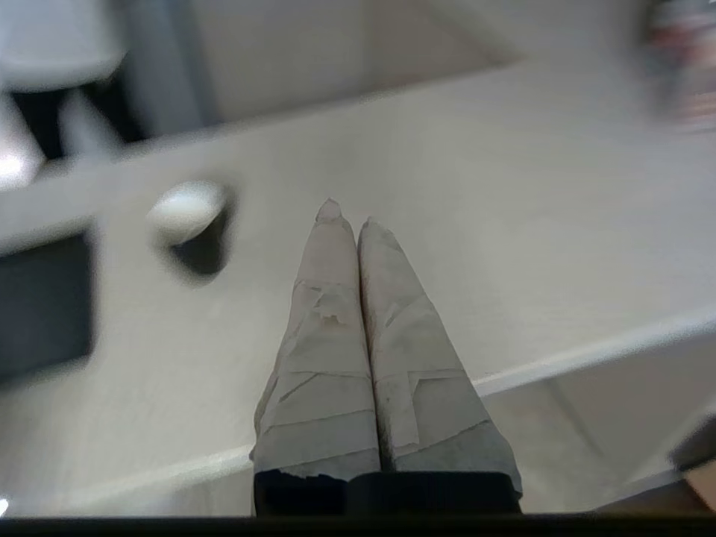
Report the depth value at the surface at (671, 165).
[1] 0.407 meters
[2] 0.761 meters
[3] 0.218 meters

[2]

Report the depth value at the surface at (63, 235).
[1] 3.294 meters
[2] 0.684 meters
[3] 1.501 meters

[2]

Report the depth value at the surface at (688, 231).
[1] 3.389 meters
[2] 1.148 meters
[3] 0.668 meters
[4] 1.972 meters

[3]

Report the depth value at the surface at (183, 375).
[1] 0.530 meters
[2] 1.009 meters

[1]

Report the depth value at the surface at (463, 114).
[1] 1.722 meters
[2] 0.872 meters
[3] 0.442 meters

[2]

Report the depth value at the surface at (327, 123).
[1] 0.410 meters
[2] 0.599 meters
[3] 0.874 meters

[3]

